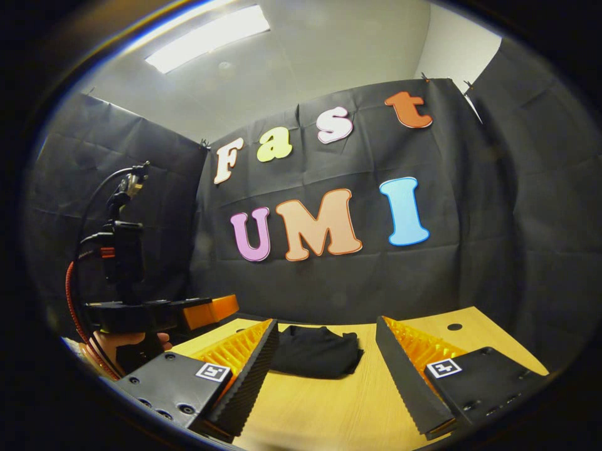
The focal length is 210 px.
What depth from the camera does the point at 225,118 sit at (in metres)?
1.232

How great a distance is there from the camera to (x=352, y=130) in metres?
0.839

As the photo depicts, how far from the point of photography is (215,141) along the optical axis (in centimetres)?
125.7

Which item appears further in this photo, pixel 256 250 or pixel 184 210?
pixel 184 210

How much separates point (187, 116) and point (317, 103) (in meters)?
1.114

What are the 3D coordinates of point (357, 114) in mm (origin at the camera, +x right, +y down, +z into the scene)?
(247, -609, 831)

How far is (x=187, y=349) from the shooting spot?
53.3 cm

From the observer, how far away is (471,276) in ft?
1.774

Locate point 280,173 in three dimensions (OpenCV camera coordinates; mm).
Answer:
(-103, -291, 988)

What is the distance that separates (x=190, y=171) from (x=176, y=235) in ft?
1.747

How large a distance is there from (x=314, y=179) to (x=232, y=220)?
0.516 metres

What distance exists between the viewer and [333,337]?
563 millimetres

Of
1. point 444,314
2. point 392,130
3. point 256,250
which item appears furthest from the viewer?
point 256,250

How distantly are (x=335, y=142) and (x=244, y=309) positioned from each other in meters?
1.038

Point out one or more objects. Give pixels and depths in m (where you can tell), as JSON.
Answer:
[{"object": "strip light", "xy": [207, 37]}, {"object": "garment", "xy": [313, 358], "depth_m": 0.429}]

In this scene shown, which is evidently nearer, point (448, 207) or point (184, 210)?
point (448, 207)

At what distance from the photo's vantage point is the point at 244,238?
103.9 centimetres

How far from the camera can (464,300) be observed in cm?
53.6
